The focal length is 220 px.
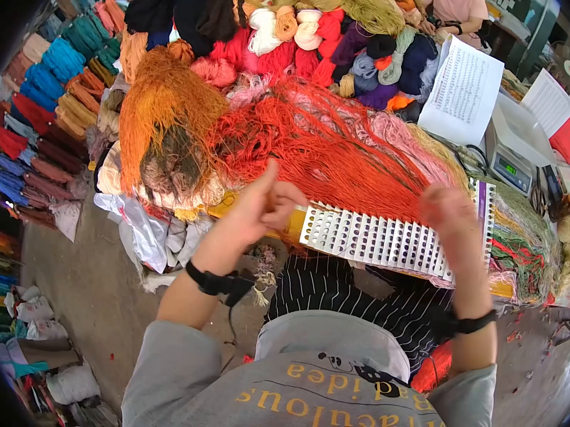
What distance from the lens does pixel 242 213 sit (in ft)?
0.939

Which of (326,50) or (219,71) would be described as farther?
(219,71)

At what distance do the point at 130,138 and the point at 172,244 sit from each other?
585 millimetres

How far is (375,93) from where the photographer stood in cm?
42.0

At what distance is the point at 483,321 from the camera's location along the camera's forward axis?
18.6 centimetres

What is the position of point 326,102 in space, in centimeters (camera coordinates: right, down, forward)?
(9.2, -25.6, 45.3)

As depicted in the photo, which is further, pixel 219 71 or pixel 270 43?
pixel 219 71

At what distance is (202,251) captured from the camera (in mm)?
299

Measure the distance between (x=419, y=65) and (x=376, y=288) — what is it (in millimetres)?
980

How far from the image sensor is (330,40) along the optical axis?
1.182 feet

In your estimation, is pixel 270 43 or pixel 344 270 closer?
pixel 270 43

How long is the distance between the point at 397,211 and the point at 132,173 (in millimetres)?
627

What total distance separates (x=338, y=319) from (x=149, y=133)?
559 mm

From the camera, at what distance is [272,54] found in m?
0.413

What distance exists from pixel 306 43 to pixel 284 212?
1.219 ft

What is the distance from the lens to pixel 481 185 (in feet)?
1.159

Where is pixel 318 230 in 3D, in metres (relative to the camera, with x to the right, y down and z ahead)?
(0.065, 0.033, 0.428)

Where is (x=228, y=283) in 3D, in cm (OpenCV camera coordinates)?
(-9.0, 11.1, 33.0)

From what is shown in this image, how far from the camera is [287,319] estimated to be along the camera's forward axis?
17.17 inches

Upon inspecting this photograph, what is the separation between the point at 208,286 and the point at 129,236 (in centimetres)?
98.5

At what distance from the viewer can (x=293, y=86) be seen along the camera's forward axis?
1.503ft
